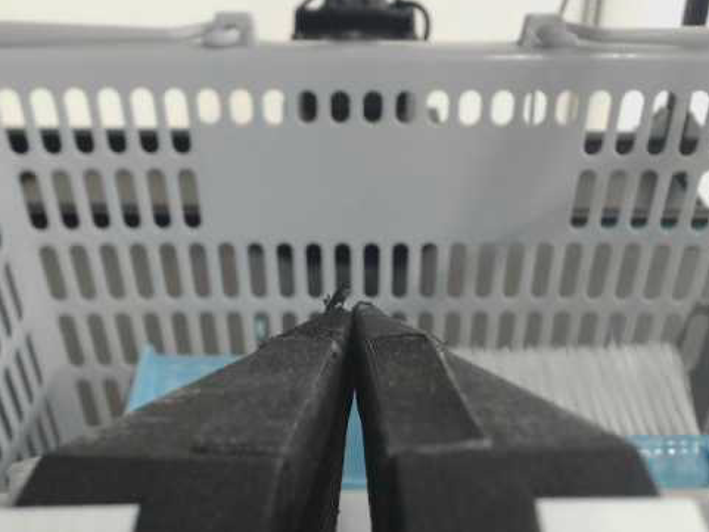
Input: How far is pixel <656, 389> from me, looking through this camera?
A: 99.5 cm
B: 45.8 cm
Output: B
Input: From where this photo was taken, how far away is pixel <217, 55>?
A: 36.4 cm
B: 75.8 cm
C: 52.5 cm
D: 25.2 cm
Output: A
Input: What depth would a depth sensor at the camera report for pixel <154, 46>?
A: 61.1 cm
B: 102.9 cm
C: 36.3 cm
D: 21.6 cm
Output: C
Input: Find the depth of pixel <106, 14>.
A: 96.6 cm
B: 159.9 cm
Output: A
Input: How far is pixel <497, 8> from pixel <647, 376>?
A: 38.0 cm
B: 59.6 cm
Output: B
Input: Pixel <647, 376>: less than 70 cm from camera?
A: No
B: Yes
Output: B
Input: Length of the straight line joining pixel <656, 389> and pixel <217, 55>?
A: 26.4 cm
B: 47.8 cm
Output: A
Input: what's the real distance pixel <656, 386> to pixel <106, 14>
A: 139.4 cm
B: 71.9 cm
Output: B
